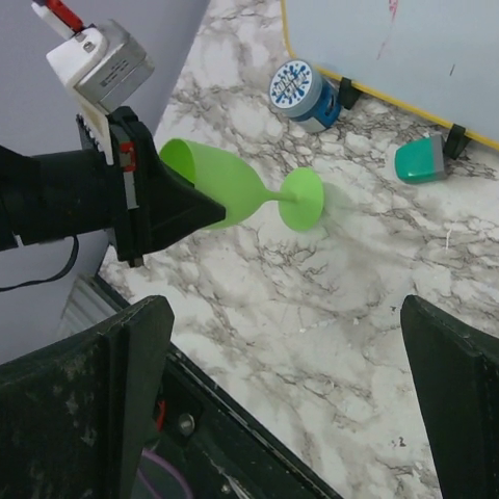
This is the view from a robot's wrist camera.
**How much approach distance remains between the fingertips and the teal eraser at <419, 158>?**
0.271 m

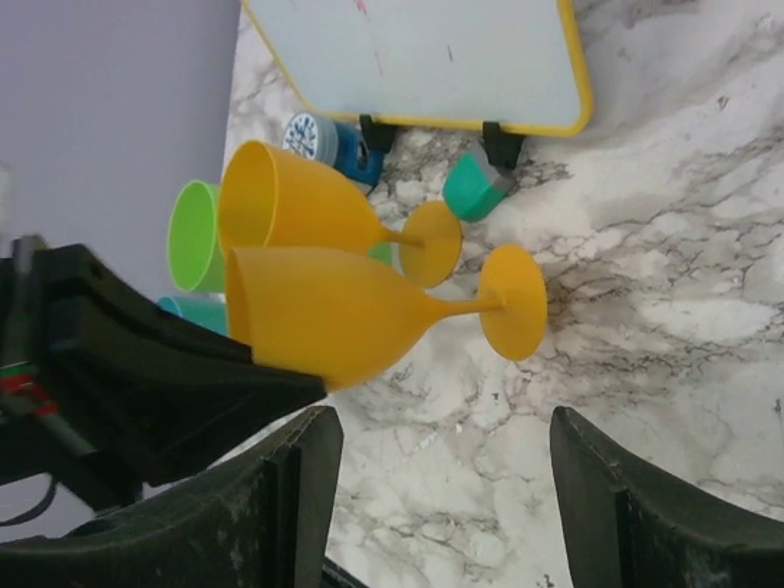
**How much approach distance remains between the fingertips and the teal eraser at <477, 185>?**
0.283 m

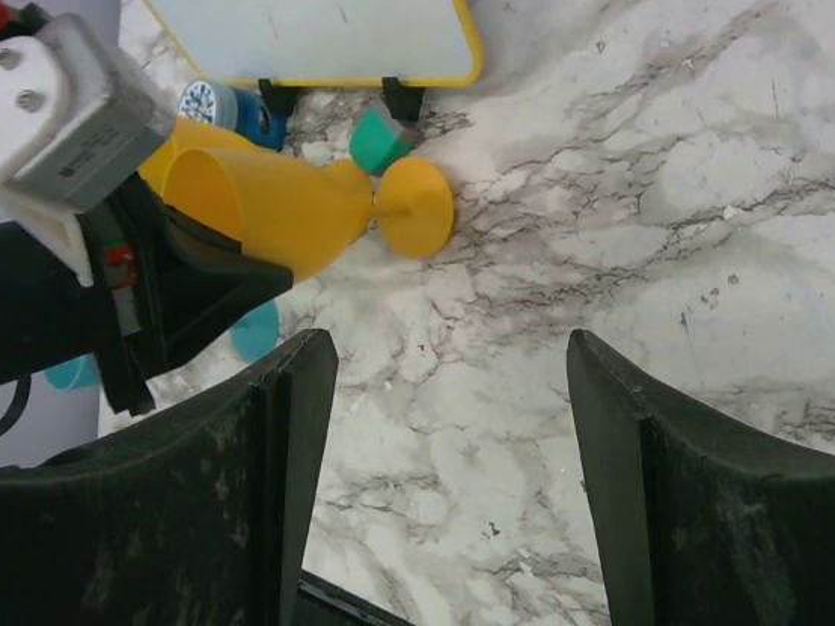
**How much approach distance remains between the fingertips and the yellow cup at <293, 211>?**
0.141 m

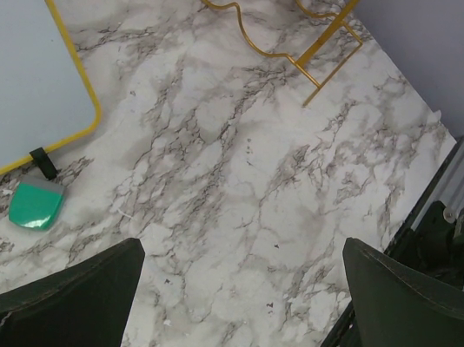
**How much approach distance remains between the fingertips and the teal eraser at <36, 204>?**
0.142 m

